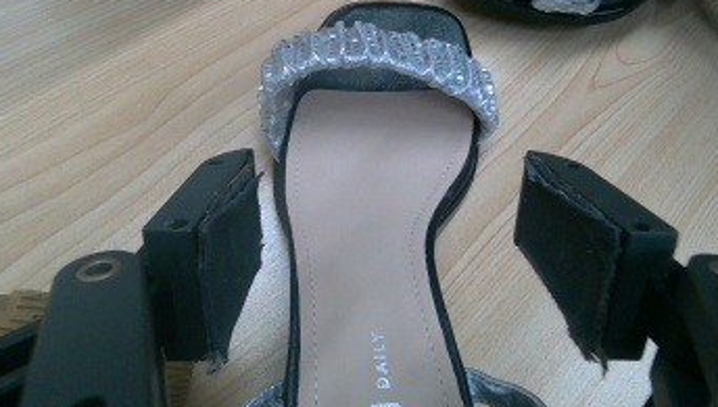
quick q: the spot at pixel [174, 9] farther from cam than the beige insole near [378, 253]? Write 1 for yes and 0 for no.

1

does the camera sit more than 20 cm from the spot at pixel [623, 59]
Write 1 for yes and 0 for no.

1

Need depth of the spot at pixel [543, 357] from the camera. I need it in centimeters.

approximately 17.8 cm

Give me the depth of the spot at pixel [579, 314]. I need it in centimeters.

approximately 8.5 cm

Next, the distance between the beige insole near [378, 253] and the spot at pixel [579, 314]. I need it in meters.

approximately 0.078 m

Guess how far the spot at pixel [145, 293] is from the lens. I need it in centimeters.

approximately 6.7 cm

